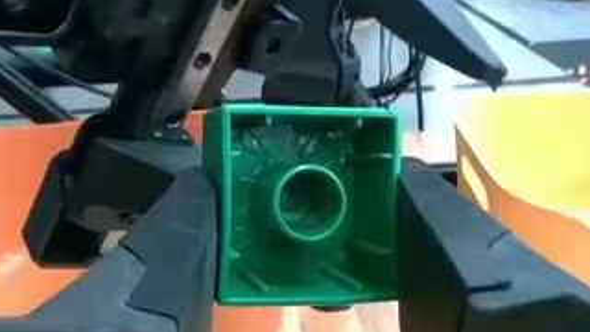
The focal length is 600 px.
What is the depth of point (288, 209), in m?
0.102
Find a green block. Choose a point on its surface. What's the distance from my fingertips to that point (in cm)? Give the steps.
Where the fingertips would meet: at (276, 196), depth ≈ 10.9 cm
Green block: at (303, 163), depth ≈ 10.2 cm
Ahead = object depth − fingertip depth = 10.2 − 10.9 = -0.7 cm
Right of the fingertips ≈ 0.4 cm
Down from the fingertips ≈ -0.7 cm
Distance = √(ahead² + right² + down²) = √((-0.7)² + 0.4² + (-0.7)²) = 1.1 cm
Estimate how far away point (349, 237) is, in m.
0.094
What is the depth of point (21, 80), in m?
0.514
